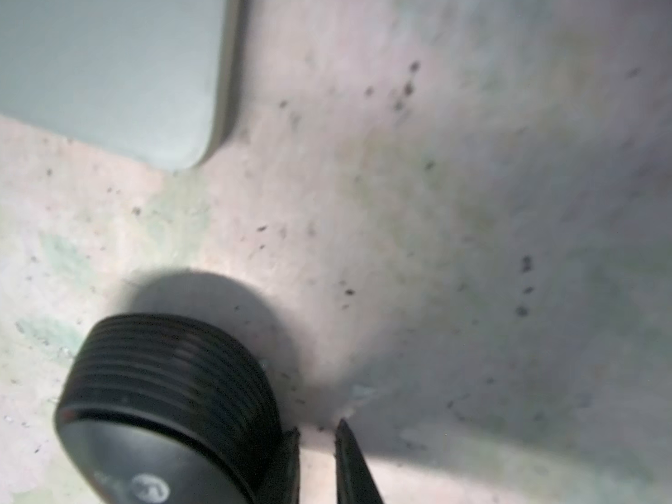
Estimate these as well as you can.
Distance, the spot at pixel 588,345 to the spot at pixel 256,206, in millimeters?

84 millimeters

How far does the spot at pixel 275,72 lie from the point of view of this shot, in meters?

0.066 meters

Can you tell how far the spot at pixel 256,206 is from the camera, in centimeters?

7.5 centimeters

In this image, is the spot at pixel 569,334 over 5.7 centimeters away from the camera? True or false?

True

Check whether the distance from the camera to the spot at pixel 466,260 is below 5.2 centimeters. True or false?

False

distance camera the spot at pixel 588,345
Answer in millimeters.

75 millimeters

